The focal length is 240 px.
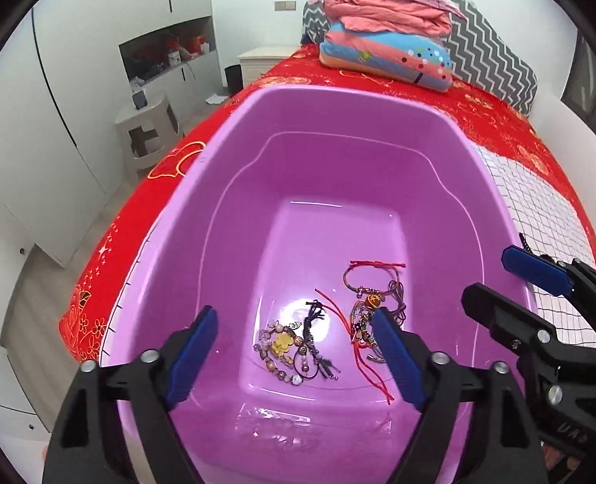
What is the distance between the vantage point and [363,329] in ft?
0.881

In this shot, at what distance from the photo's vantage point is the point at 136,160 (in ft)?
3.307

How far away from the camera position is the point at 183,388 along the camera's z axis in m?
0.067

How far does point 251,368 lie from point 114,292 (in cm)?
25.2

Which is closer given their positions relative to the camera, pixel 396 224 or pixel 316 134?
pixel 316 134

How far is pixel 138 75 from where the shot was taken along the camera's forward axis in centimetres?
105.5

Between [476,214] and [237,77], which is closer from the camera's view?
[476,214]

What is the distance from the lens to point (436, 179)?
0.827 feet

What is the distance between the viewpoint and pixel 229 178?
20.3 cm

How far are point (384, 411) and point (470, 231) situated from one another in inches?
8.67

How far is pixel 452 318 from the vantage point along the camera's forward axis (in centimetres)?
18.5

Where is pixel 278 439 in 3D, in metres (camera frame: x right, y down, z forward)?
(-0.022, 0.221, 0.196)

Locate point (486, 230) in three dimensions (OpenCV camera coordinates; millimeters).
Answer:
(162, -11, 156)

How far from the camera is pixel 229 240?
0.215 metres

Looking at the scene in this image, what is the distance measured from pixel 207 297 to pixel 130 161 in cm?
126.9

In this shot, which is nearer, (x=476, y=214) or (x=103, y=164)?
(x=476, y=214)

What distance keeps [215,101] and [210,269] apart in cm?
214.5

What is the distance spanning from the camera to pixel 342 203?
375mm

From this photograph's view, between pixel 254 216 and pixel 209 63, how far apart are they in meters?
2.137

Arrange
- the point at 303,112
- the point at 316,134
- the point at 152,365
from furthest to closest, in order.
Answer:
the point at 316,134
the point at 303,112
the point at 152,365

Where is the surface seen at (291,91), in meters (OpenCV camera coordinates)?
(-0.008, -0.186, 0.251)

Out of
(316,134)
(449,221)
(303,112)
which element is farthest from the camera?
(316,134)

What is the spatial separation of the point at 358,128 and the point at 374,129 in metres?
0.022
